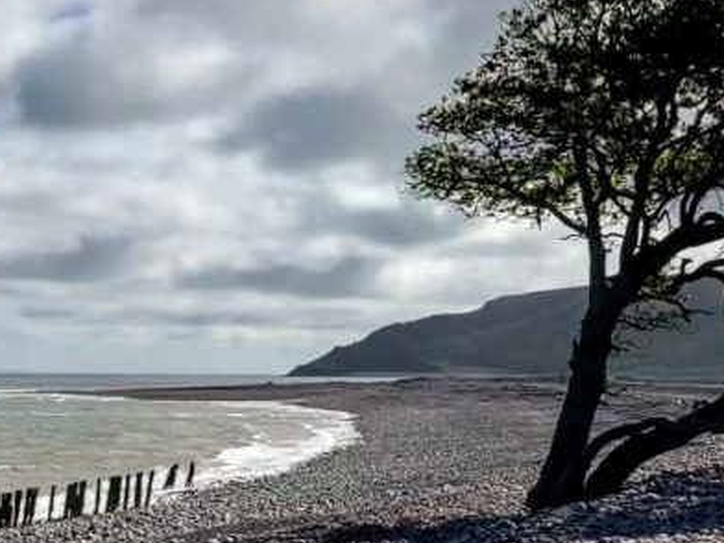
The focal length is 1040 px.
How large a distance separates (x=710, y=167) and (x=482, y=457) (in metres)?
28.2

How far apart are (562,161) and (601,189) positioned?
996 mm

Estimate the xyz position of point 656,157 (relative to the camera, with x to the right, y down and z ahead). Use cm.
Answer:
(580, -223, 1990)

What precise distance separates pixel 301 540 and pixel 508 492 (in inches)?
343

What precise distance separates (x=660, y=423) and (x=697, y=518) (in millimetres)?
5429

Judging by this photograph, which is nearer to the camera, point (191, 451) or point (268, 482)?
point (268, 482)

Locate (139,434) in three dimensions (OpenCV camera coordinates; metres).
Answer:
(-15.61, 11.56, 75.73)

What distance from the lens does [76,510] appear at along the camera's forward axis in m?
37.5

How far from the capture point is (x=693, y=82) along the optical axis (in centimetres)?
1860

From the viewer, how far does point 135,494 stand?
40063 mm

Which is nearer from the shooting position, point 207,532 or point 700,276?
point 700,276

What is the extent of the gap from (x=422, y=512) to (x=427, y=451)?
28.7 metres

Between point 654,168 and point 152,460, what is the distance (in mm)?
41508

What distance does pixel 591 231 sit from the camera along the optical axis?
68.7ft

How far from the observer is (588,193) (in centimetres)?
2064

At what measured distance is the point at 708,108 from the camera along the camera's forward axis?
1873cm

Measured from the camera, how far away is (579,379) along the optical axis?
66.5 ft

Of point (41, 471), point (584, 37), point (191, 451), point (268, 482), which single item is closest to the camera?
point (584, 37)

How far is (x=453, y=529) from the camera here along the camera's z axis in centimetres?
1916

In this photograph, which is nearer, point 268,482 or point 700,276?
point 700,276

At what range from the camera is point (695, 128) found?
18.9 metres

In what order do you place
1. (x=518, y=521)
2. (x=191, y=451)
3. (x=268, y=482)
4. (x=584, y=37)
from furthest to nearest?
(x=191, y=451) → (x=268, y=482) → (x=584, y=37) → (x=518, y=521)

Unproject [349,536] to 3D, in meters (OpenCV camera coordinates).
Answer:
(-0.20, 5.07, 20.12)
